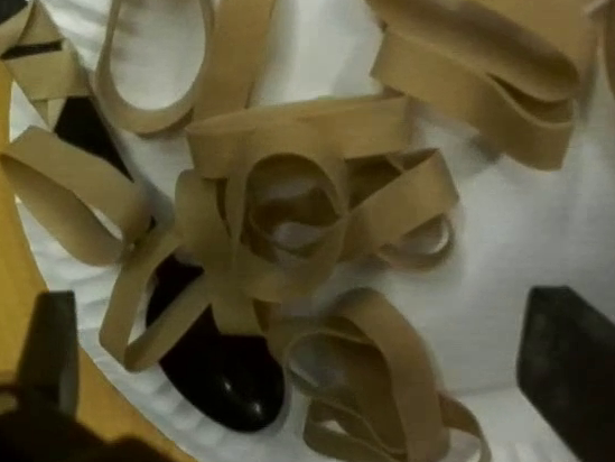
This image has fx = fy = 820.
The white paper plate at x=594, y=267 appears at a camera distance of 23.2 cm.
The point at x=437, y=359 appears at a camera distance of 25.3 cm.
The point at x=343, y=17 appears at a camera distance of 21.4 cm.
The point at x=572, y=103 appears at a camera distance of 20.1 cm.
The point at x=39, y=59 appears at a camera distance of 21.8 cm.
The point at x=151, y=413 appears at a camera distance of 27.0 cm.
